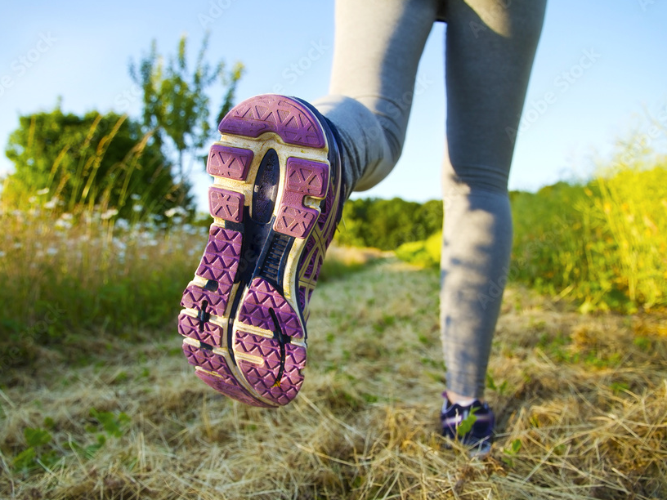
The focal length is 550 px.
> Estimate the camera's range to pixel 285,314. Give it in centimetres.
45.7cm
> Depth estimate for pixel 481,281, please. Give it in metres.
0.558m
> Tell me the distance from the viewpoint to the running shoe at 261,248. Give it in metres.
0.464m
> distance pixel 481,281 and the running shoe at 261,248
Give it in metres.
0.235m
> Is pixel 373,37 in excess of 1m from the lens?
Nope
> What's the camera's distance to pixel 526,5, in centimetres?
54.2cm
